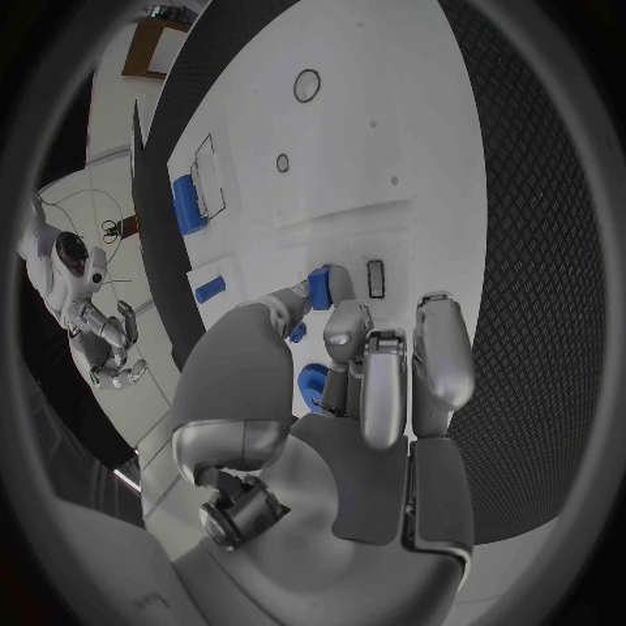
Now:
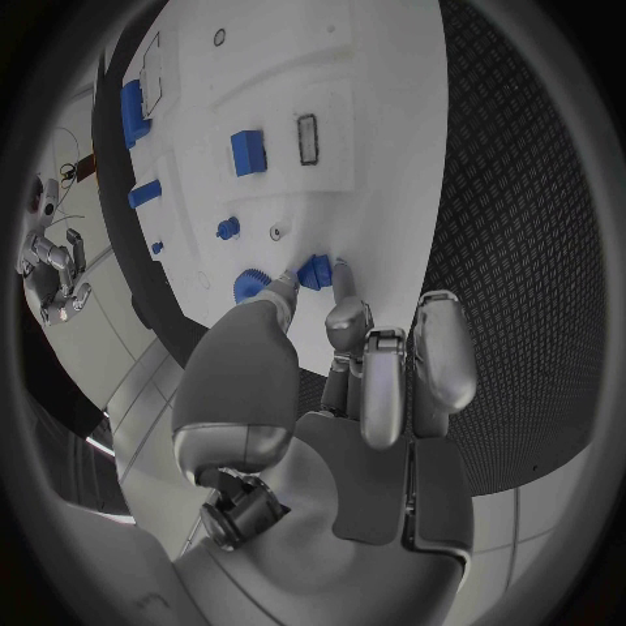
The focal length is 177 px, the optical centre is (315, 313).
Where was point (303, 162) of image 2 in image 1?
[371, 296]
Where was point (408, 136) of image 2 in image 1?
[454, 271]
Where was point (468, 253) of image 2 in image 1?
[498, 344]
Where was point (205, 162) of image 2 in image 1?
[274, 275]
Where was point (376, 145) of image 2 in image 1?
[429, 281]
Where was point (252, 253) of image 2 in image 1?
[320, 353]
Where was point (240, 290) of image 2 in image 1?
[308, 381]
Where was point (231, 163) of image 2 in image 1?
[304, 285]
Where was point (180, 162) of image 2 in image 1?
[245, 267]
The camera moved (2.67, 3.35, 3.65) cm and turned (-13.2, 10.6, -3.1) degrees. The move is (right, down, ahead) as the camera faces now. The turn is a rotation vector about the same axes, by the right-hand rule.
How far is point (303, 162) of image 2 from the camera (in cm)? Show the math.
Same point in image 1: (371, 296)
Lens distortion: too large to triangulate
Depth ≈ 8.9 cm
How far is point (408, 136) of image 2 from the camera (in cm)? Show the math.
Same point in image 1: (454, 271)
Lens distortion: too large to triangulate
Depth ≈ 6.6 cm
